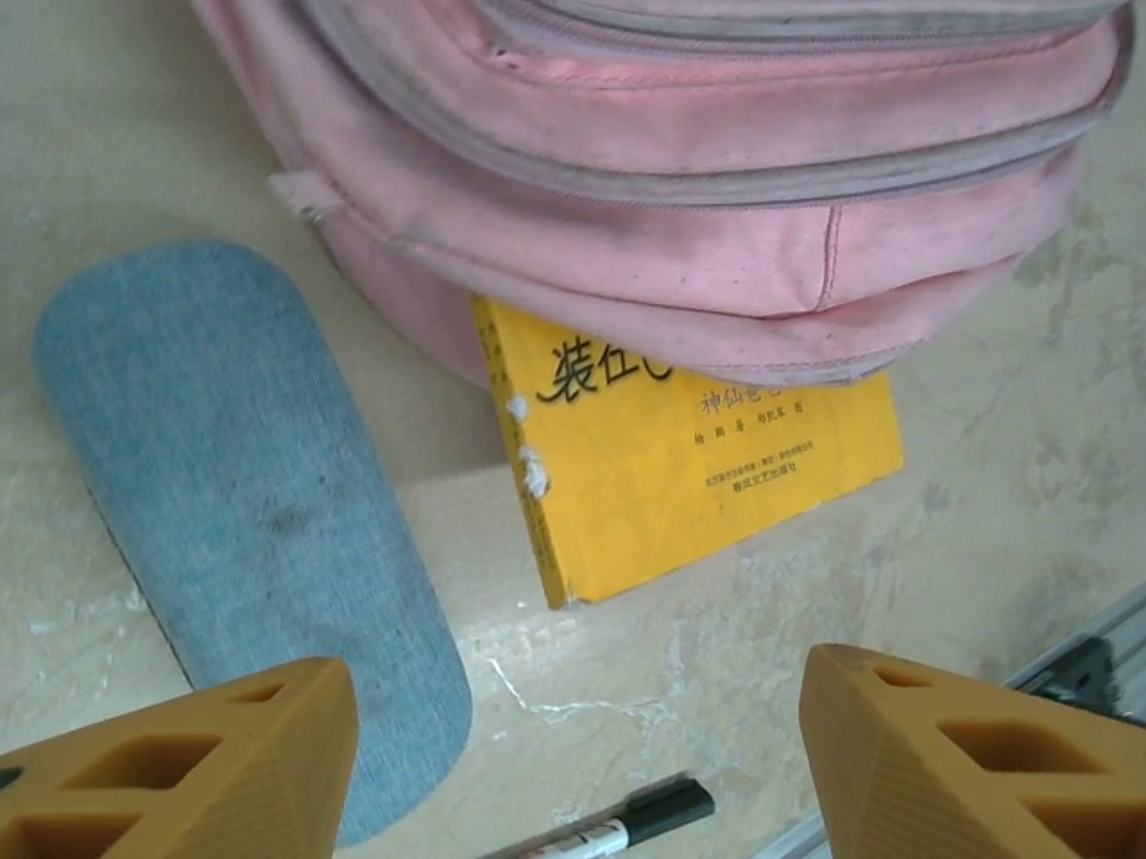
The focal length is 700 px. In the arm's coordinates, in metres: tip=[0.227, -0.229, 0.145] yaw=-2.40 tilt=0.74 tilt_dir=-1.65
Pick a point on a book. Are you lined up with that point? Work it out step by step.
Book: pixel (699, 455)
Going straight down, the gripper lands at: (357, 567)
Offset right in the image ≈ 0.085 m
Offset up in the image ≈ 0.028 m
Image right, in the arm's axes = (cos(yaw), sin(yaw)) = (cos(-2.40), sin(-2.40)) = (-0.737, -0.675)
Image up, in the arm's axes = (-sin(yaw), cos(yaw)) = (0.675, -0.737)
Move = offset right * image right + offset up * image up = 0.085 * (-0.737, -0.675) + 0.028 * (0.675, -0.737) = (-0.044, -0.078) m
Goal = tip + move = (0.227, -0.229) + (-0.044, -0.078) = (0.183, -0.307) m
Distance to move = sqrt((-0.044)^2 + (-0.078)^2) = 0.090 m
Lined up (within 0.02 m)? 0.090 >= 0.02, so no
